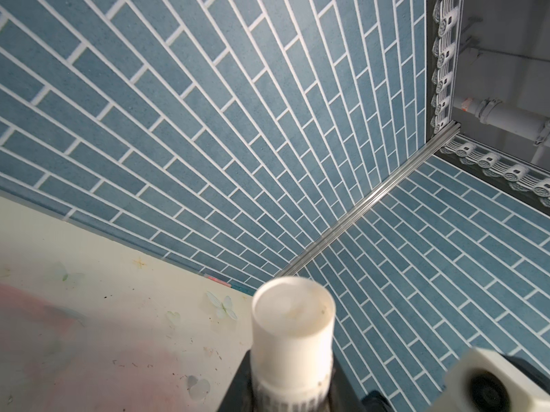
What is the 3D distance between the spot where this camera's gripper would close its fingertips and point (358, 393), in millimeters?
713

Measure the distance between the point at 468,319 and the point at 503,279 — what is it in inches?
5.24

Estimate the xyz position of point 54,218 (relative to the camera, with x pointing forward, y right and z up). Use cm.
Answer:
(46.4, -41.8, -2.3)

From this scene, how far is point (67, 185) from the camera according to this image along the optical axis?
0.45 metres

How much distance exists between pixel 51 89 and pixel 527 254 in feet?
3.43

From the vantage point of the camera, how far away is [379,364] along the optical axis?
60.9 centimetres

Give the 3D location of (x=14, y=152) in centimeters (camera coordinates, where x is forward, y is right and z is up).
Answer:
(39.9, -41.1, 7.9)

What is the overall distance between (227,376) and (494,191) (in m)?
0.88

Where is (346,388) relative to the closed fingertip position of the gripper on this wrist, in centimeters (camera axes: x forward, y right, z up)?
(-2.4, 1.8, 0.6)

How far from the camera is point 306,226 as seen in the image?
81.1 cm

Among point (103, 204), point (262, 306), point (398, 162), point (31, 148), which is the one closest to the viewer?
point (262, 306)

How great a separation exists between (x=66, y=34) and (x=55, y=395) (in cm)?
43.6

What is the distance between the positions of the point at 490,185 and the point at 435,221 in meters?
0.18

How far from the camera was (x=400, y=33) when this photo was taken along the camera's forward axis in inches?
21.61

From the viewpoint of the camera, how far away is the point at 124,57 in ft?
1.28

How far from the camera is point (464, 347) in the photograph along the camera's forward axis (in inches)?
21.04

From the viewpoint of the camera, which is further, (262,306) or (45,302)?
(45,302)

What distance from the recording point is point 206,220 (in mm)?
620

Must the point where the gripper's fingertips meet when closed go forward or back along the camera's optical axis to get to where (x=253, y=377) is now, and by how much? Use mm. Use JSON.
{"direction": "back", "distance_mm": 19}

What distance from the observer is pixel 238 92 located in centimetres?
48.2

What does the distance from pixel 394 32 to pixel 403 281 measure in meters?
0.61

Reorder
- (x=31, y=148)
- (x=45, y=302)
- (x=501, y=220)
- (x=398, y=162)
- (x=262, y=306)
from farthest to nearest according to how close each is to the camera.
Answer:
(x=398, y=162), (x=501, y=220), (x=31, y=148), (x=45, y=302), (x=262, y=306)

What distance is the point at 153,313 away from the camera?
0.45 meters

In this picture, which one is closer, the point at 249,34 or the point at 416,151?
the point at 249,34

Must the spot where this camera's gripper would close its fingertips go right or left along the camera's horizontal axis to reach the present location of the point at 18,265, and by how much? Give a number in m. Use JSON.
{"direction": "left", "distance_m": 0.361}

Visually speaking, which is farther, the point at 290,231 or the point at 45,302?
the point at 290,231

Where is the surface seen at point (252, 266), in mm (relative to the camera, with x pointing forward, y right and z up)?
(810, -79, -205)
